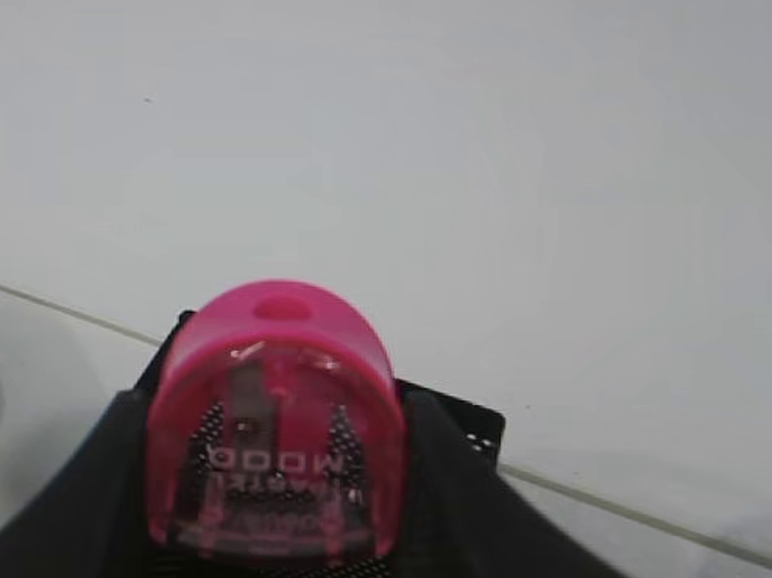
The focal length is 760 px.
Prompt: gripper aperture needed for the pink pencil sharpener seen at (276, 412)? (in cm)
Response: 3.5

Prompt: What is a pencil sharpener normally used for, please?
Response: Sharpening pencils

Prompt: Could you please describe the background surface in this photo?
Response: A plain whitish surface with a thin line across it

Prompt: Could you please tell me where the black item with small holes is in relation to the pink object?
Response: The black item with small holes is behind the pink object.

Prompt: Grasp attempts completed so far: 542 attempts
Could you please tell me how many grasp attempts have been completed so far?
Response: 542 attempts

